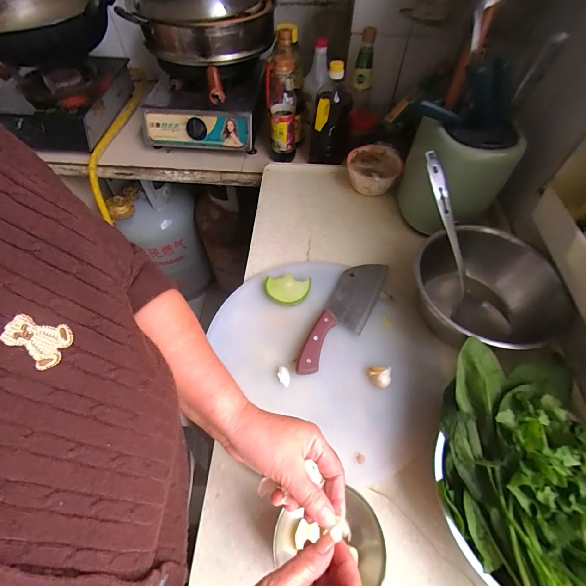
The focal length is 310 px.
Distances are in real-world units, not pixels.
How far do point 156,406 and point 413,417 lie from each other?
39.6 cm

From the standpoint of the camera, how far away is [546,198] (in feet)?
1.56

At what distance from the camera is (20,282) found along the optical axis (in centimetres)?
16.6

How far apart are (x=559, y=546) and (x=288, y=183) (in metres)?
0.75

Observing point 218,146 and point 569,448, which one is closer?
point 569,448

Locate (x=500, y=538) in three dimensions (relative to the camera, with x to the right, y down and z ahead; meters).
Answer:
(0.225, 0.267, 0.342)

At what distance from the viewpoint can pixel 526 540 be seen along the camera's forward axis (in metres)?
0.32

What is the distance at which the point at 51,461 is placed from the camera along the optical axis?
16.3 centimetres

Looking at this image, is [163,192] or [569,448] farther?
[163,192]

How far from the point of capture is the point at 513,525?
1.093 feet

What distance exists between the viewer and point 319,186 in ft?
2.49

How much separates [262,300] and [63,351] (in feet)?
1.33

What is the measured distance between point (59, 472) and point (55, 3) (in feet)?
4.35

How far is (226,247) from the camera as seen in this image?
116.4 cm

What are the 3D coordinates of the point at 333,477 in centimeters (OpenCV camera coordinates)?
(3.8, 17.5, 29.9)

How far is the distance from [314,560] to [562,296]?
0.48 metres

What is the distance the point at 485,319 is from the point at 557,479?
0.864 ft

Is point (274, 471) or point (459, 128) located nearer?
point (274, 471)

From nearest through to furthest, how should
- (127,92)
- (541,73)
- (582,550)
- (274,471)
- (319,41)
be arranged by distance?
1. (274,471)
2. (582,550)
3. (541,73)
4. (319,41)
5. (127,92)

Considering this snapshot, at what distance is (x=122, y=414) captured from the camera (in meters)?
0.19

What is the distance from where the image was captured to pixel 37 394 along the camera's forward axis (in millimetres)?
164

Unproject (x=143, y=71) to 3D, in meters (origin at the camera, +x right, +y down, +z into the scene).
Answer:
(-0.531, -0.788, 1.122)

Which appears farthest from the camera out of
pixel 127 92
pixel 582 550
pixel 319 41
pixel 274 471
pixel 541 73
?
pixel 127 92
